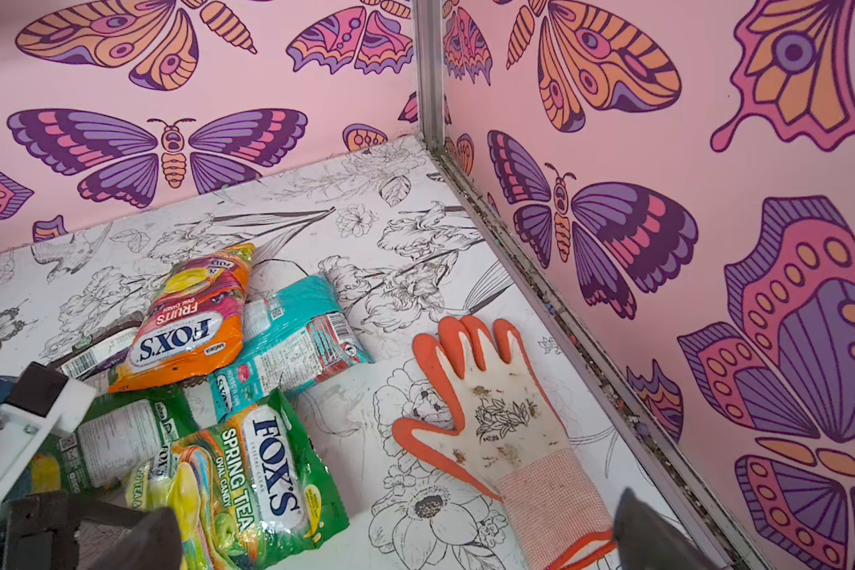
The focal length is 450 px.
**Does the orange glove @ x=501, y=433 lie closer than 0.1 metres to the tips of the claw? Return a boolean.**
False

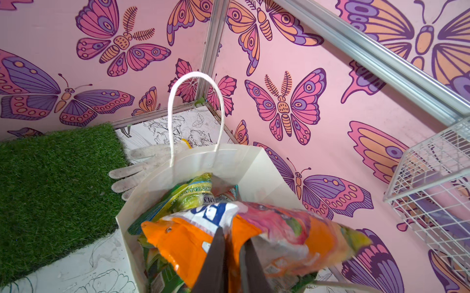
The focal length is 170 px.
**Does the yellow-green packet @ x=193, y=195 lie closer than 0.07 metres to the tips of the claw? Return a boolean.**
False

